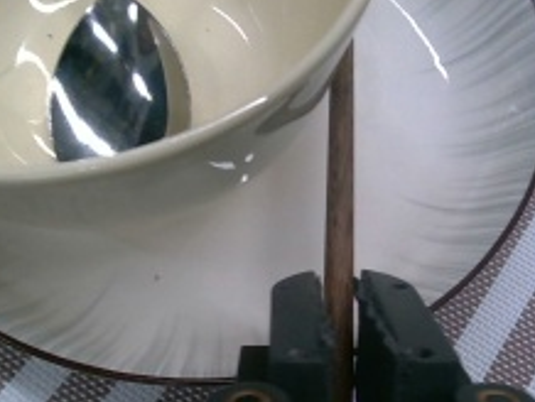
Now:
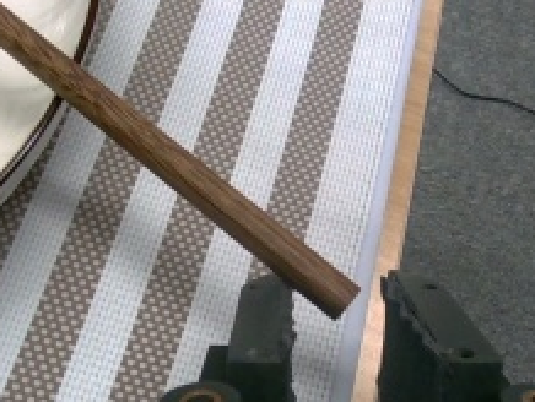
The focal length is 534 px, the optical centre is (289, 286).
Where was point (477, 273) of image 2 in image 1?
out of view
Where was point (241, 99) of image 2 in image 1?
out of view
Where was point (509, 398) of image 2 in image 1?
on the gripper
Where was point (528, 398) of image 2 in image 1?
on the gripper
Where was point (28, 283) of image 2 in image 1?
hidden
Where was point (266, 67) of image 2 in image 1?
out of view
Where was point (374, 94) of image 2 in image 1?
out of view
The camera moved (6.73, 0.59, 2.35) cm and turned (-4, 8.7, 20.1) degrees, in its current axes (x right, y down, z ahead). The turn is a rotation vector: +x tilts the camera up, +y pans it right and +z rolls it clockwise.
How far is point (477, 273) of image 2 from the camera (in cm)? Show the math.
Same point in image 1: out of view, so can't triangulate
Estimated depth: about 85.5 cm
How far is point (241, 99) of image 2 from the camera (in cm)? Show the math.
Same point in image 1: out of view, so can't triangulate
Estimated depth: about 14.5 cm
